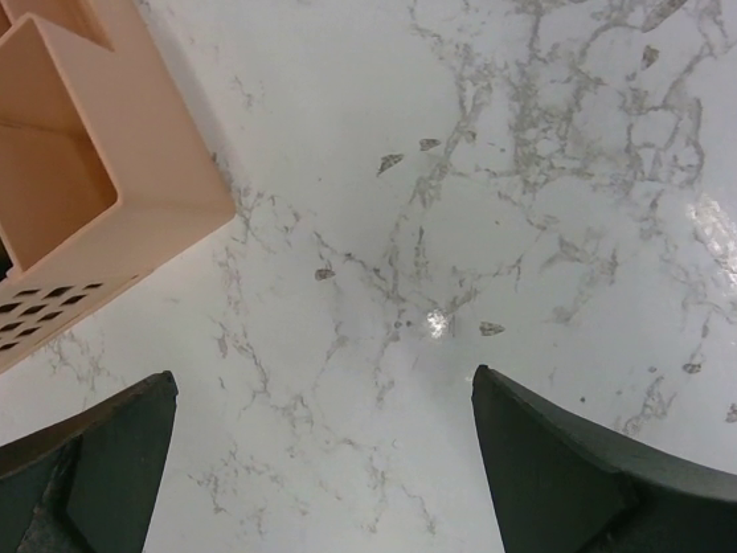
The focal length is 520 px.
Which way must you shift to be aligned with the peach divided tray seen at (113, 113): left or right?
Left
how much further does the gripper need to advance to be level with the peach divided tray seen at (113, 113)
Around 11.9 cm
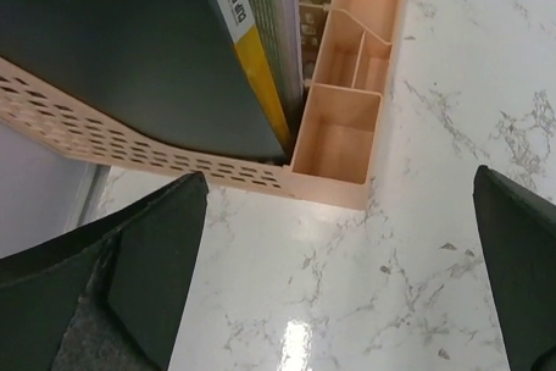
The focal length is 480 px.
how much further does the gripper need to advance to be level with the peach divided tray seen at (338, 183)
Around 12.8 cm
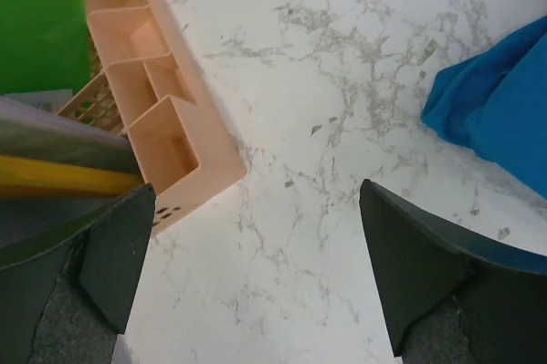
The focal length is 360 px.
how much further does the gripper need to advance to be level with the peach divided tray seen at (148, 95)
Around 22.8 cm
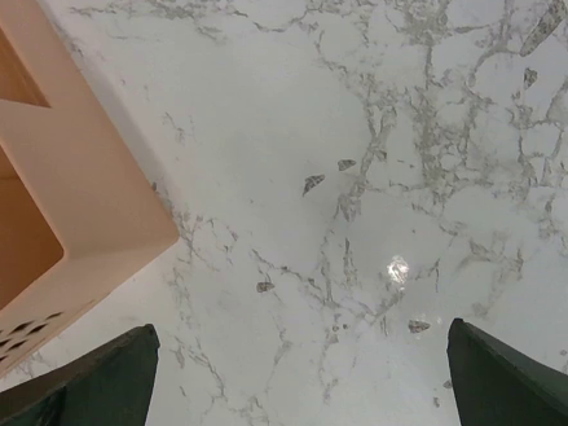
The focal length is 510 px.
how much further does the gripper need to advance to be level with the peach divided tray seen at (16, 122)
Around 11.5 cm
